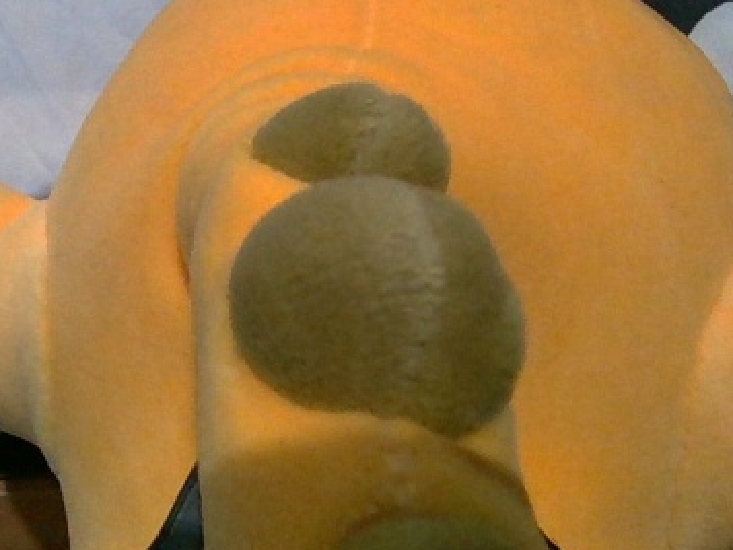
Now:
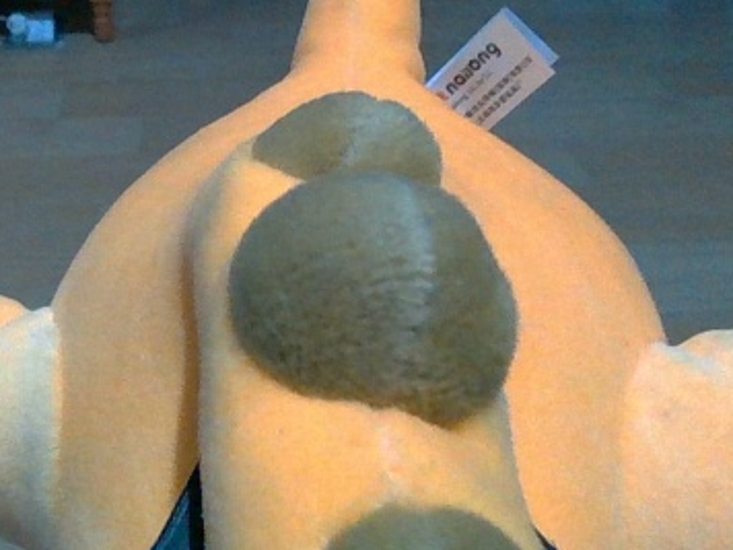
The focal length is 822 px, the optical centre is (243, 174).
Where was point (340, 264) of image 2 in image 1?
moved
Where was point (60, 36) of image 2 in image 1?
hidden
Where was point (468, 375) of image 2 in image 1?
on the gripper
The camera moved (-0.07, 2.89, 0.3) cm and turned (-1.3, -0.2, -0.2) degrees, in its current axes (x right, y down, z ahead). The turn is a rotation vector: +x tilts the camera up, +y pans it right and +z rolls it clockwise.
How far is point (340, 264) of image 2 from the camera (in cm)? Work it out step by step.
Same point in image 1: it moved, so can't triangulate
Estimated depth: about 6.5 cm
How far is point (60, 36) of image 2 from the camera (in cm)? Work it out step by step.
Same point in image 1: hidden, so can't triangulate
Estimated depth: about 149.3 cm
